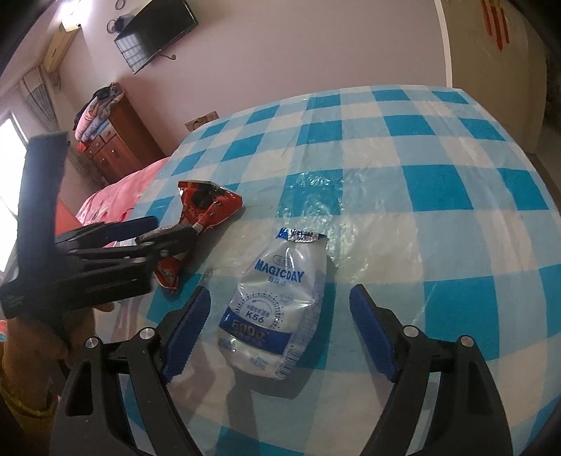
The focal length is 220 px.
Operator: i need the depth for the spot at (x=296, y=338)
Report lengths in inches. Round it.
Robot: About 4 inches.
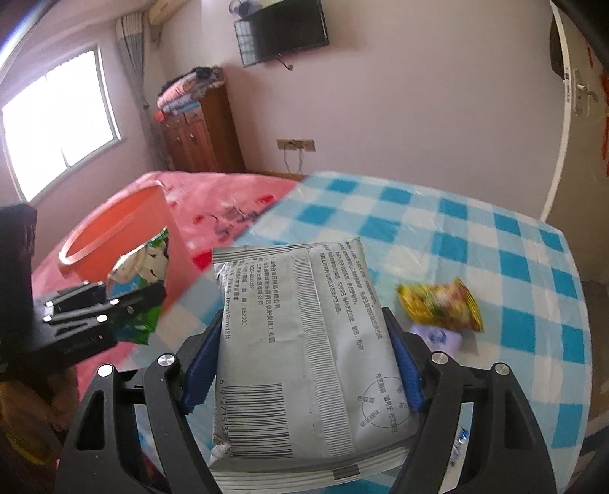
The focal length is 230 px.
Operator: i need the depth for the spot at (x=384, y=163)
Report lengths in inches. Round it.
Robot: About 55 inches.
